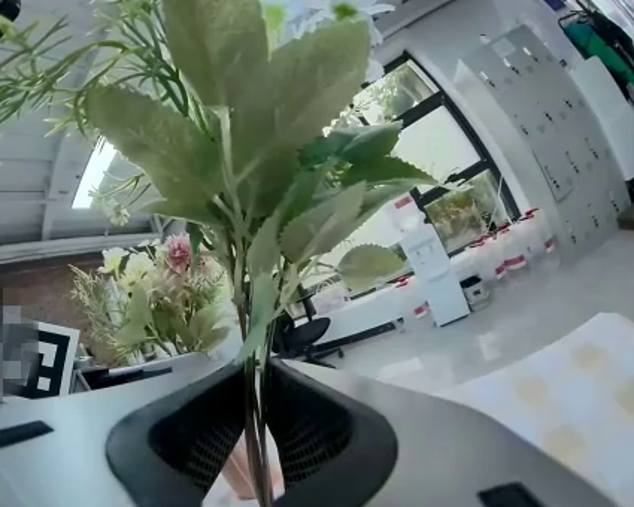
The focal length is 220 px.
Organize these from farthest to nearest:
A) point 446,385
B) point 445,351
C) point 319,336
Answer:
point 319,336, point 445,351, point 446,385

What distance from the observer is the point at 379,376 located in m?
1.574

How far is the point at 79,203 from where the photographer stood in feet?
4.501

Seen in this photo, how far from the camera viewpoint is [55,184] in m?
1.128

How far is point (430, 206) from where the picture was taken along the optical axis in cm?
239.1

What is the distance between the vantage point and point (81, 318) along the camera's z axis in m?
1.801

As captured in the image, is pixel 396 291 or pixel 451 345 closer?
pixel 451 345

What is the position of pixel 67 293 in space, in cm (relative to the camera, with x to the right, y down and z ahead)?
(-308.2, 53.4, 173.3)

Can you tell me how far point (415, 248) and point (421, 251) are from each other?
54mm

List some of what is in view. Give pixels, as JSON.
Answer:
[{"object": "thin stems", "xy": [257, 449]}]

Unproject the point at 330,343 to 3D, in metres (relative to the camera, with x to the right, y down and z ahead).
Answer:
(0.170, 0.978, 2.402)

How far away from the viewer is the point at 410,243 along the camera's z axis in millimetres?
1889

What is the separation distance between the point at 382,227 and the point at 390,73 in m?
1.820

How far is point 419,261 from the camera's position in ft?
6.165

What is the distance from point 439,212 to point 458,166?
0.529 meters

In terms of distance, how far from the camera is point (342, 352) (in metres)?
2.173

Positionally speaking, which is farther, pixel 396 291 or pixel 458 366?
pixel 396 291

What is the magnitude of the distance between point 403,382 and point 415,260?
0.955m
